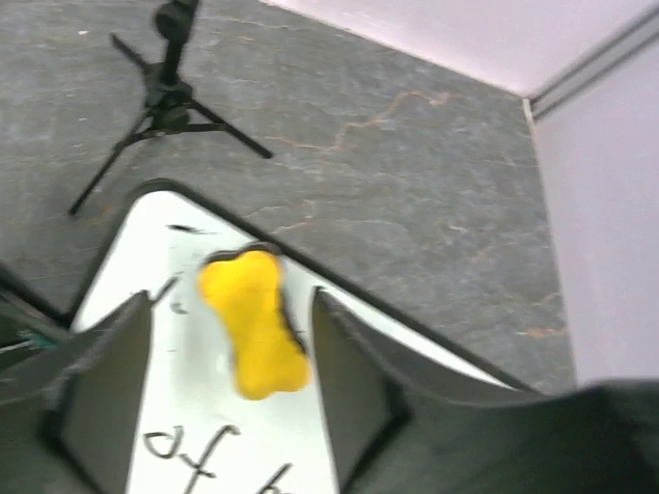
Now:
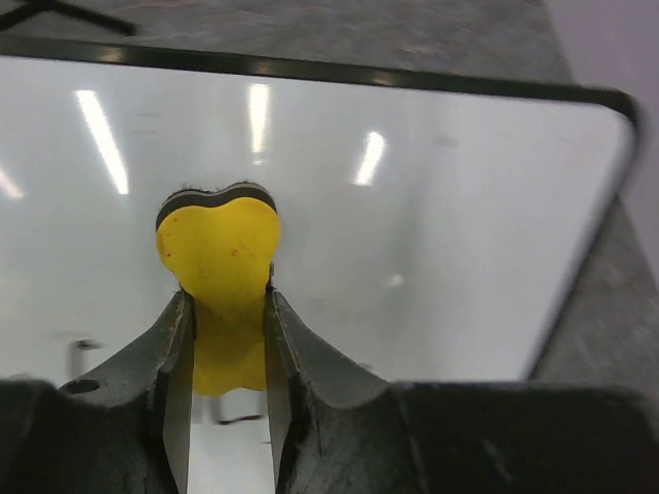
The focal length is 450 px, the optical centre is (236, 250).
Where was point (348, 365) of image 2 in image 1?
on the gripper
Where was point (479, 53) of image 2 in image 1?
[499, 244]
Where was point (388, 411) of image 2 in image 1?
on the gripper
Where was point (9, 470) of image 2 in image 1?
on the gripper
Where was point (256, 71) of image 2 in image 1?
moved
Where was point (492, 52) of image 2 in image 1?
[507, 245]
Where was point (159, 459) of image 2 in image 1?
on the gripper
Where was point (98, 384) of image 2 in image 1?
on the gripper
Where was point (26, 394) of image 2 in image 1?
on the gripper
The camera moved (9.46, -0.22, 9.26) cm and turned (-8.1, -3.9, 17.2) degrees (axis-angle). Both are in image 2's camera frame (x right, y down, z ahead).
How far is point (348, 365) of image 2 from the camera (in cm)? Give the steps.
In image 1: it moves with the camera, so can't triangulate
Depth ≈ 8.6 cm
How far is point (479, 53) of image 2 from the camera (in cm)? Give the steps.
In image 1: (499, 244)
Lens distortion: small
Corrected for the turn = (499, 244) rotated by (8.1, 3.9, -17.2) degrees = (524, 91)
Disparity in x = 524 − 479 = 45 px
Pixels from centre = 524 − 236 = 288 px
Depth = (focal length × move right − pixels from centre × move ahead) ÷ disparity = (450 × 9.46 − 288 × 9.26) ÷ 45 = (4257 − 2666.88) ÷ 45 = 1590.12 ÷ 45 = 35.3 cm
